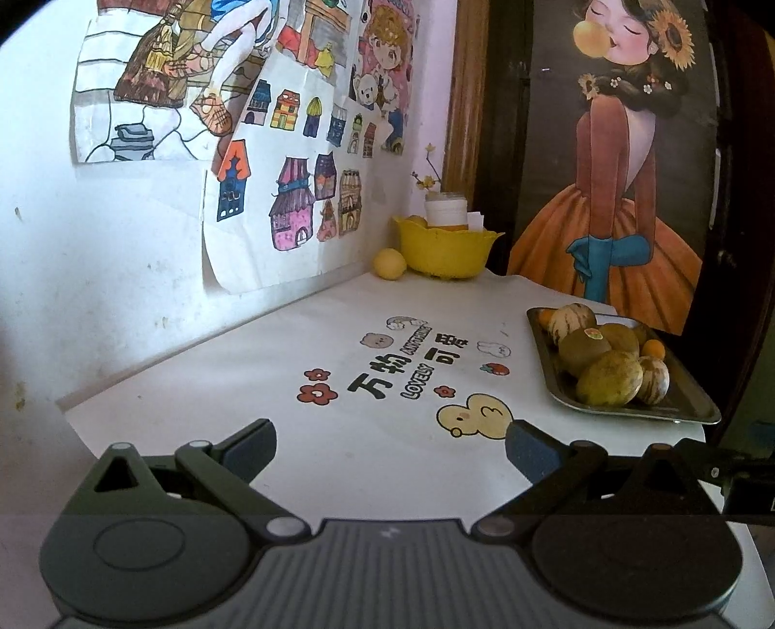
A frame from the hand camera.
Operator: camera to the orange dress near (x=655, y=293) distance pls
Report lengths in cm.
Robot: 83.2cm
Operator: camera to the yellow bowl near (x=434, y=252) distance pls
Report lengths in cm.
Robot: 63.1cm
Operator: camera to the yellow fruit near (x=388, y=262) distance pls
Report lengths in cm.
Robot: 61.1cm
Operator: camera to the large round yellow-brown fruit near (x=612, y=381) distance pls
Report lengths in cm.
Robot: 26.3cm
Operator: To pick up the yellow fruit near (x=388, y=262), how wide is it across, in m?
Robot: 0.057m
